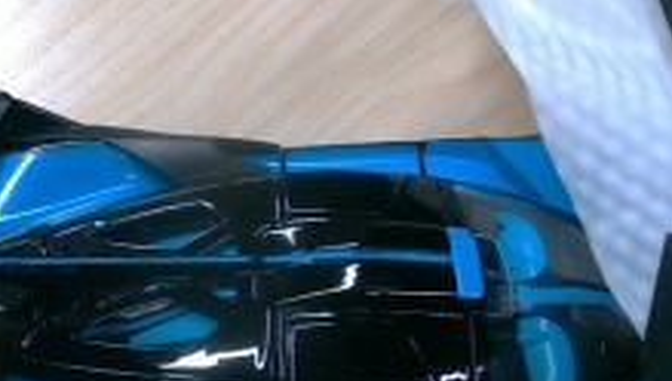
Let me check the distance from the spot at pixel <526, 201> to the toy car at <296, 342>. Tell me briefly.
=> Roughly 0.048 m in a straight line.
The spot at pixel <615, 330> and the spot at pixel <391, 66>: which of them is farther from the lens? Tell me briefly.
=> The spot at pixel <391, 66> lies farther out.
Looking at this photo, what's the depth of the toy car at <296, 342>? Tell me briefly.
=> Looks like 0.092 m.
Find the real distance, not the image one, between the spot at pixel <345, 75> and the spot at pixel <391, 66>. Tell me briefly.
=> The distance is about 0.012 m.
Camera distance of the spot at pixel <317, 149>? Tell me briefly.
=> Maybe 0.106 m.
